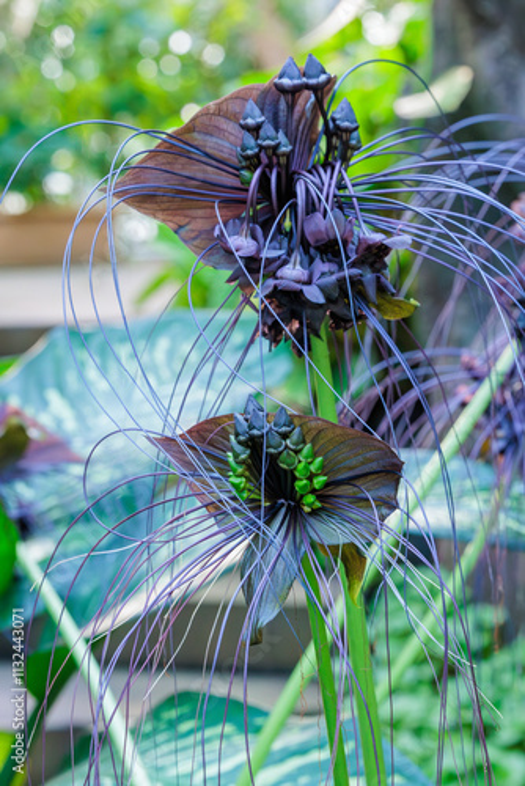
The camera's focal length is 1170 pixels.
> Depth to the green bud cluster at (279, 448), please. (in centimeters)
roughly 79.9 centimeters
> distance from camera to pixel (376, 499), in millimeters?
roughly 820 millimeters
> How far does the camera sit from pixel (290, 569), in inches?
roughly 31.7 inches
